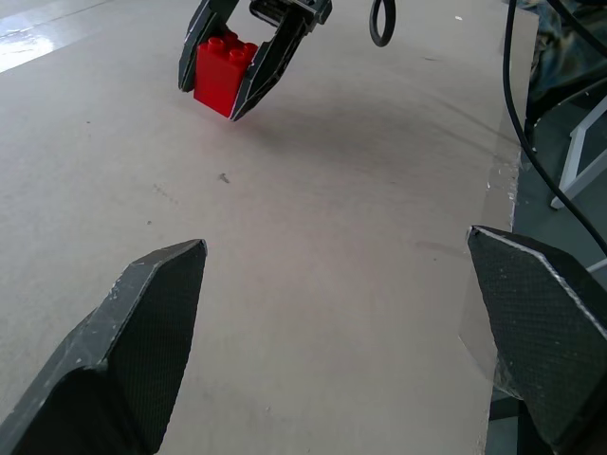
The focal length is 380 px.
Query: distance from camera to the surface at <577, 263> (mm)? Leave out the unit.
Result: 71
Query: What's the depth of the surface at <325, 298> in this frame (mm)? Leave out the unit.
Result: 187
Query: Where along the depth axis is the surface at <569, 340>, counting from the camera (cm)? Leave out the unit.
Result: 6.4
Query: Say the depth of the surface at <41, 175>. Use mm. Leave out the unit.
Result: 205
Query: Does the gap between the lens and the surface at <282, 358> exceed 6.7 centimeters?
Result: yes
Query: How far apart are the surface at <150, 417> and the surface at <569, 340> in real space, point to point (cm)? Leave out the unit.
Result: 7.5
